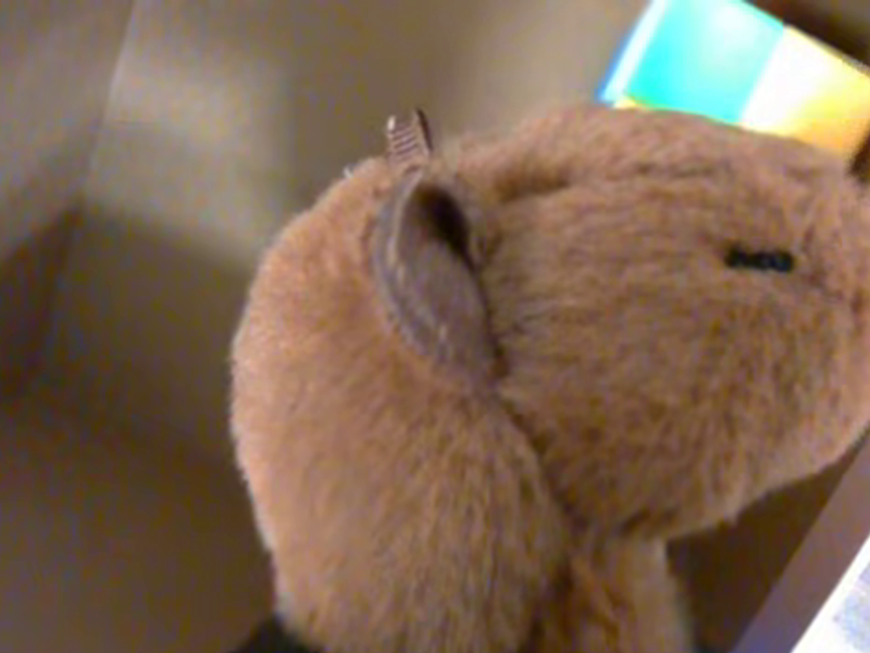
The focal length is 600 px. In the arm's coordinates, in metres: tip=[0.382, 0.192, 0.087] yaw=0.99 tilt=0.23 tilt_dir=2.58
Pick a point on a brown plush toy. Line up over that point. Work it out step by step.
Brown plush toy: at (580, 332)
Where the gripper would land: (483, 383)
Error right in the image ≈ 0.011 m
Error up in the image ≈ 0.040 m
Image right, in the arm's axes = (cos(yaw), sin(yaw)) = (cos(0.99), sin(0.99)) = (0.549, 0.836)
Image up, in the arm's axes = (-sin(yaw), cos(yaw)) = (-0.836, 0.549)
Move = error right × image right + error up × image up = 0.011 × (0.549, 0.836) + 0.040 × (-0.836, 0.549) = (-0.027, 0.031) m
Goal = tip + move = (0.382, 0.192) + (-0.027, 0.031) = (0.355, 0.223) m
Length of the move = √((-0.027)² + 0.031²) = 0.041 m
Lined up already (within 0.02 m)? 0.041 ≥ 0.02, so no
